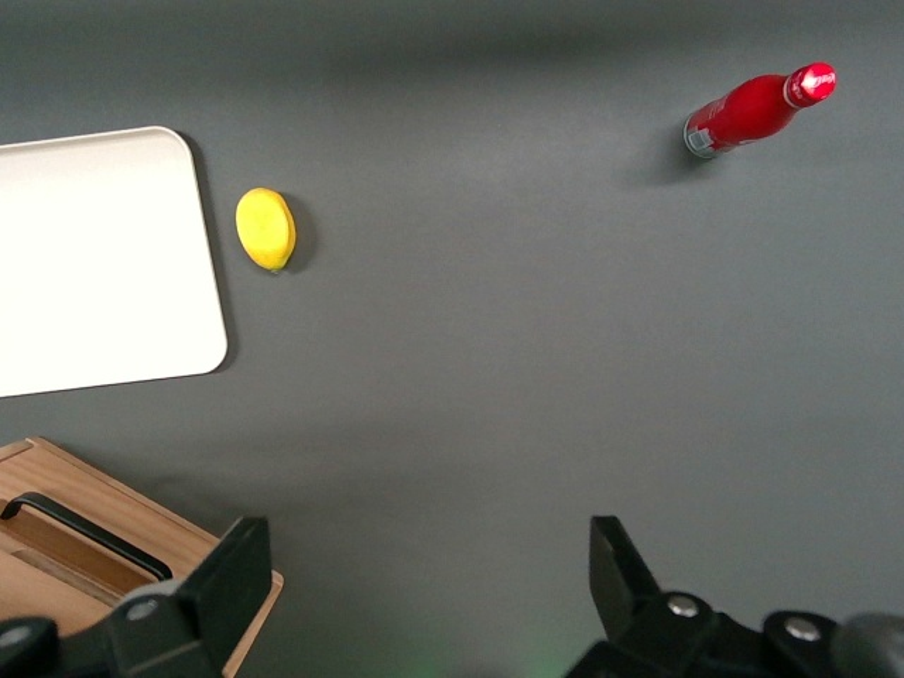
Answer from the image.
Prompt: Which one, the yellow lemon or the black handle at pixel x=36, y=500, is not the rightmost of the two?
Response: The black handle.

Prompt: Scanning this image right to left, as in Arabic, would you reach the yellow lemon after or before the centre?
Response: After.

